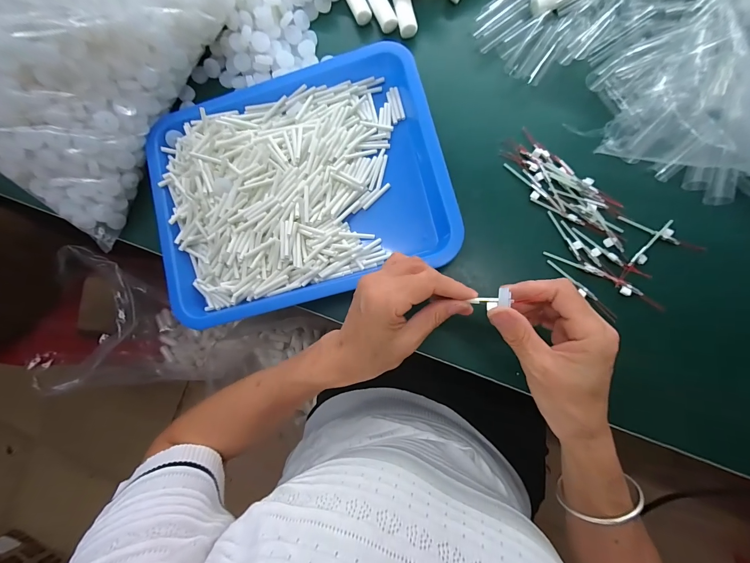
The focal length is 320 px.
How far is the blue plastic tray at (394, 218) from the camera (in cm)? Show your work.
Edges: (157, 224), (441, 147)
Real span ≈ 33.3 cm
Span in pixels = √((441 − 157)² + (224 − 147)²) = 294 px
Distance = focal length × real span / span in pixels = 320 × 33.3 / 294 = 36.2 cm
